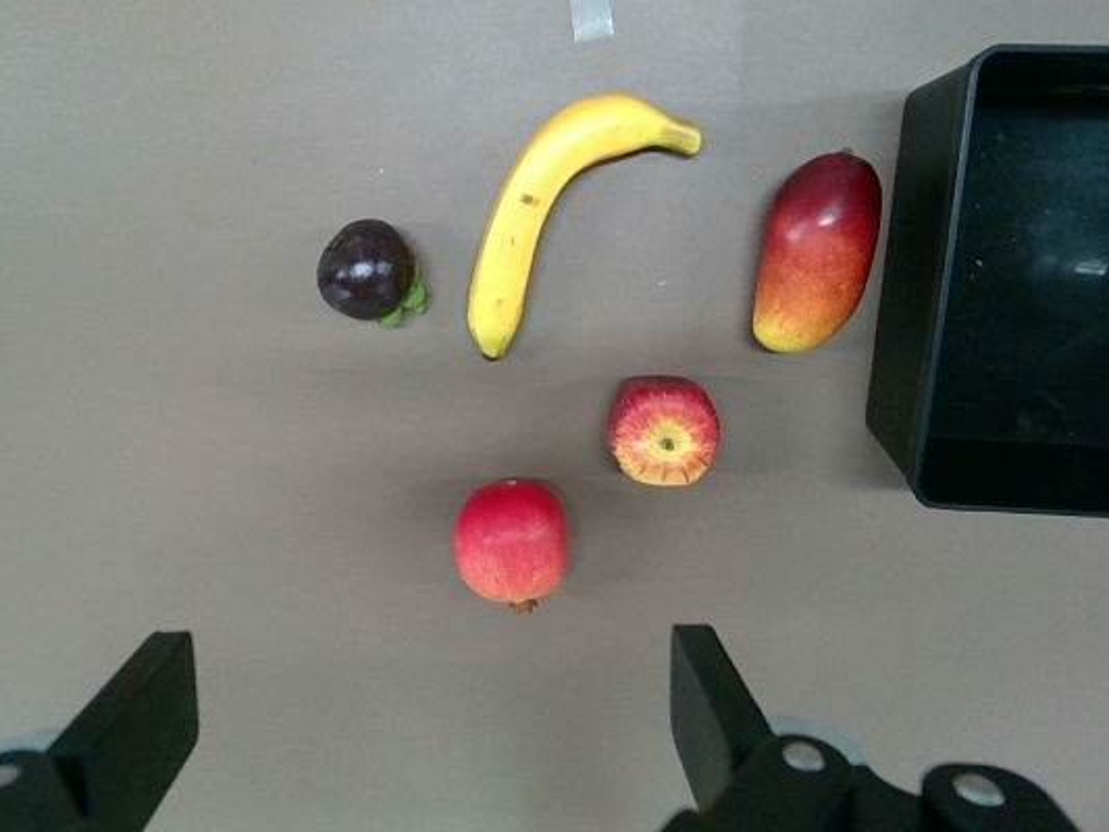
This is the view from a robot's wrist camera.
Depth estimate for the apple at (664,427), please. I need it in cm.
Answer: 47.2 centimetres
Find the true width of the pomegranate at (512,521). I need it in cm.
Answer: 7.1 centimetres
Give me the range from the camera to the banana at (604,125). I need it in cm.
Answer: 47.1 centimetres
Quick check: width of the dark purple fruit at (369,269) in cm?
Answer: 6.0 centimetres
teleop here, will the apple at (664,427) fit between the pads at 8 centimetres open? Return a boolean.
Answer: true
